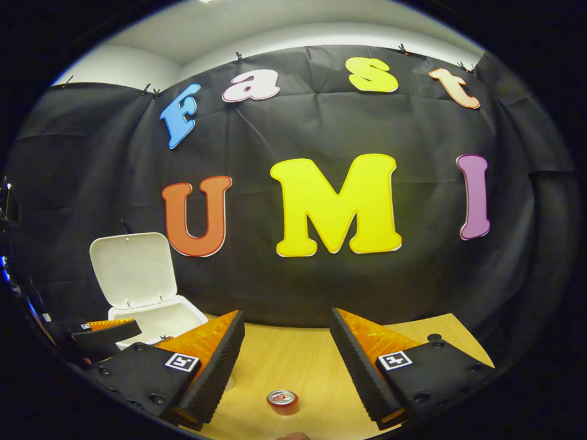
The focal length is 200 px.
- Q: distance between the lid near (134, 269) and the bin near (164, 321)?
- 17.2 centimetres
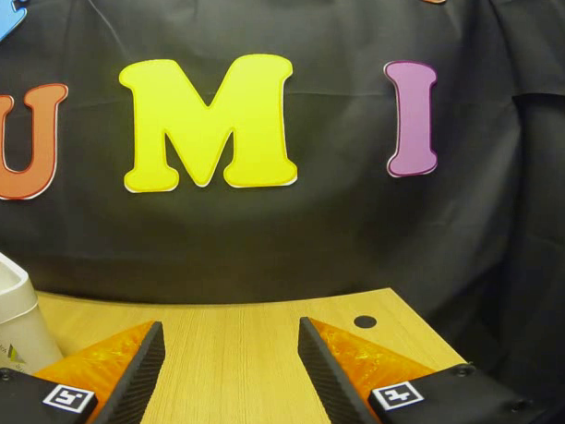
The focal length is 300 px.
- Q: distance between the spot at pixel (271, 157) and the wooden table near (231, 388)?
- 51.3 centimetres
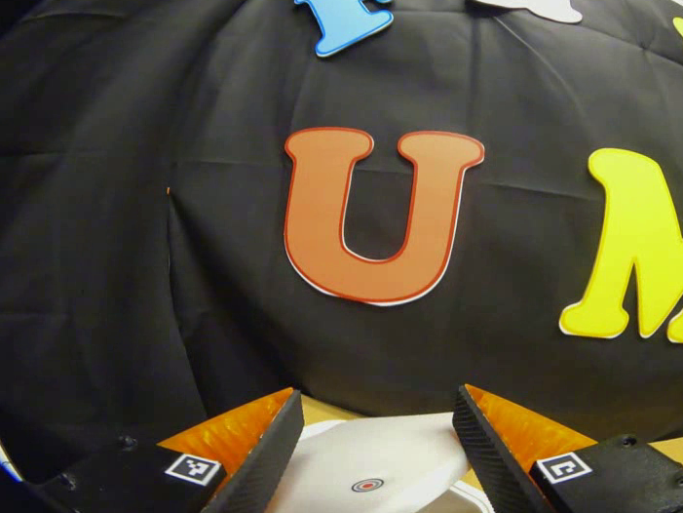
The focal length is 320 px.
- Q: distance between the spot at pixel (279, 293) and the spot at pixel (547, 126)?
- 50.4 centimetres
